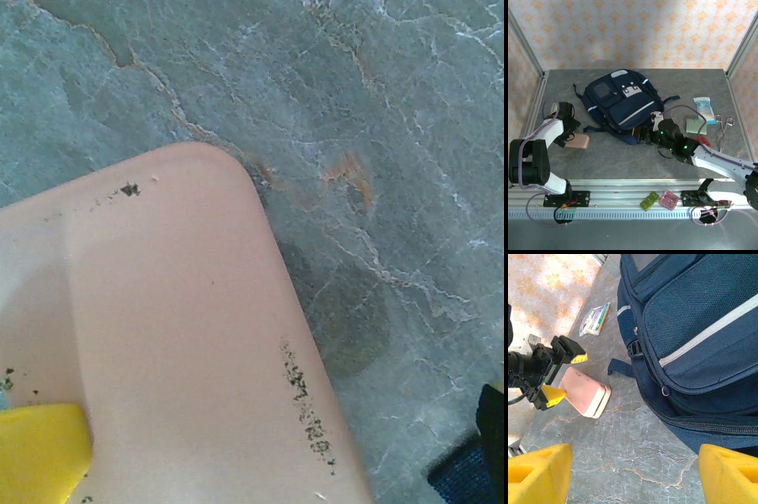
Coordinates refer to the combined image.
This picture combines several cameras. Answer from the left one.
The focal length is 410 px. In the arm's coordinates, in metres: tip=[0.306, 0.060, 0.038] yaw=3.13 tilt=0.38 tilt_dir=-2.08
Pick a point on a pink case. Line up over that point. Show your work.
Pink case: at (173, 336)
Where the gripper would land: (277, 406)
Offset right in the picture: about -0.022 m
Offset up in the picture: about 0.019 m
Picture right, in the arm's axes = (cos(yaw), sin(yaw)) = (cos(3.13), sin(3.13)) = (-1.000, 0.012)
Picture up, in the arm's axes = (-sin(yaw), cos(yaw)) = (-0.012, -1.000)
Move = offset right * picture right + offset up * picture up = -0.022 * (-1.000, 0.012) + 0.019 * (-0.012, -1.000) = (0.022, -0.019) m
New position = tip + move = (0.306, 0.060) + (0.022, -0.019) = (0.328, 0.041) m
Distance to move = sqrt(0.022^2 + (-0.019)^2) = 0.029 m
Lined up to begin with (within 0.02 m)? 0.029 >= 0.02, so no
